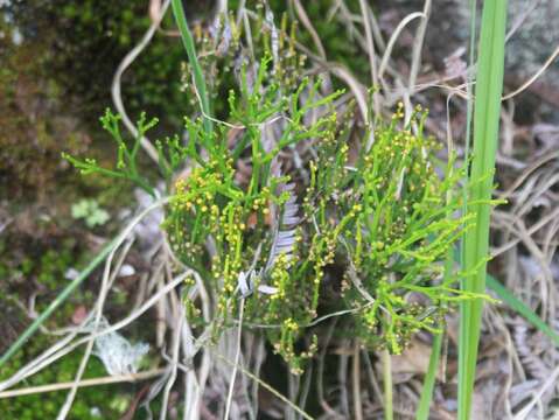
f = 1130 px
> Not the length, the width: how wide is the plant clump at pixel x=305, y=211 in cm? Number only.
16.0
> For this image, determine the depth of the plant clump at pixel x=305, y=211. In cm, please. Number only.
45.8
